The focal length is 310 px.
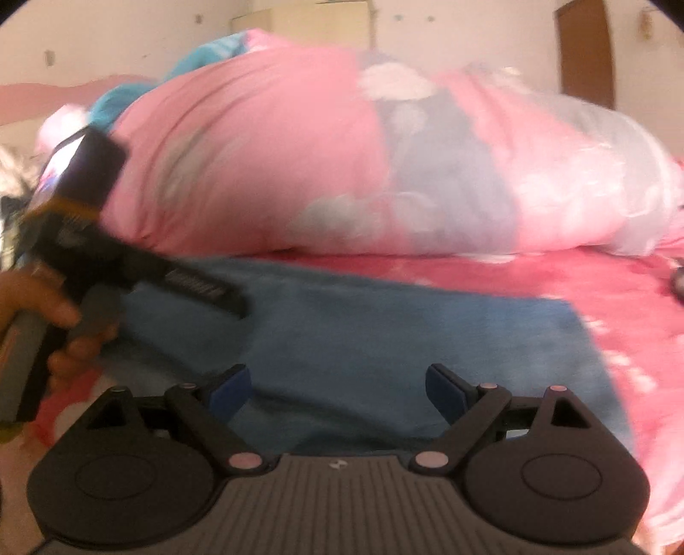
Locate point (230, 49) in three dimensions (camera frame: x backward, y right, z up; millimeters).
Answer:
(-400, -188, 414)

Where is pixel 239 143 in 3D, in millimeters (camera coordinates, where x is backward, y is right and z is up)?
(-316, -113, 167)

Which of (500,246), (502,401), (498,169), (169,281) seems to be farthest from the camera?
(500,246)

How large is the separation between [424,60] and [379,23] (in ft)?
1.592

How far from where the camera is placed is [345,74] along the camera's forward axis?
1.121 feet

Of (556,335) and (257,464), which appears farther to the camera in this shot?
(556,335)

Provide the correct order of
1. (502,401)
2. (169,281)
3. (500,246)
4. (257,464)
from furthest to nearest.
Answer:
(500,246) → (169,281) → (502,401) → (257,464)

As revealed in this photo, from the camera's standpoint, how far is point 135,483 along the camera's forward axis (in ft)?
0.140

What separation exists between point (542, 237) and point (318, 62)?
1.235ft

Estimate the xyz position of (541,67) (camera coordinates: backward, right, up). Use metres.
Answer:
(-1.775, 1.683, 1.904)

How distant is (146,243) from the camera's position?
0.430 m

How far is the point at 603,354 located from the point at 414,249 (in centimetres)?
24.5

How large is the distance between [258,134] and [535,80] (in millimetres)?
2801

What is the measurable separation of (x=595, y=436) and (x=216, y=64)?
514 mm

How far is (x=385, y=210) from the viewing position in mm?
329

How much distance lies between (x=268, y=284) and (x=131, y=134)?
32.7 cm

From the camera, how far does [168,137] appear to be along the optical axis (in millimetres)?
326

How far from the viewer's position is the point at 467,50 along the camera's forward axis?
6.148 ft

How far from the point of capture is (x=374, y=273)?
1.109 ft

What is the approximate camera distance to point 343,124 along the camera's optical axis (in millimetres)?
310

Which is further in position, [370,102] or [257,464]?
[370,102]

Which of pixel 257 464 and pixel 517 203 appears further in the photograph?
pixel 517 203

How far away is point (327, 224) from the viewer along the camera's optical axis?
0.346 meters
